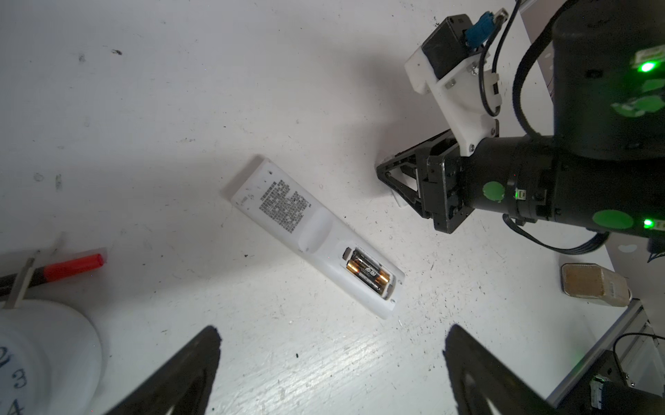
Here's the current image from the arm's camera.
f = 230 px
How far is point (473, 301) from me, looking through this camera?

11.9 inches, roughly.

distance camera point (394, 272)

Roughly 9.3 inches from the viewpoint.

Find the depth of point (585, 171).

Around 5.4 inches.

Give the 3D distance separating point (585, 171) and point (336, 170).

I'd say 7.4 inches.

what depth is point (300, 132) at

It's about 9.8 inches away.

What's the distance to point (336, 170) from the camera position?

That's 10.2 inches.

How far off is point (375, 149) from whoever took this picture?

It's roughly 11.3 inches from the lens.

Checking: how far is point (214, 127) from my camera right now?

8.4 inches or so.

